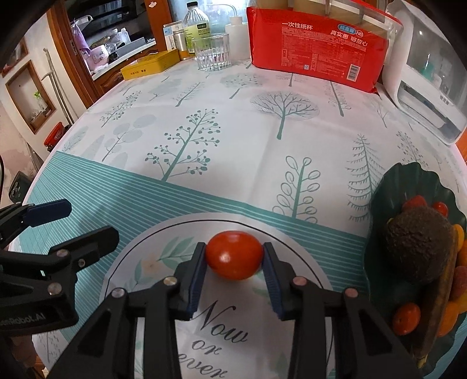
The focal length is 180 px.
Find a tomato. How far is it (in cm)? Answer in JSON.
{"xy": [234, 253], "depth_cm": 10.2}
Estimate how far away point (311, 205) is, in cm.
14.2
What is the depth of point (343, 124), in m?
0.193
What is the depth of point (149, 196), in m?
0.160
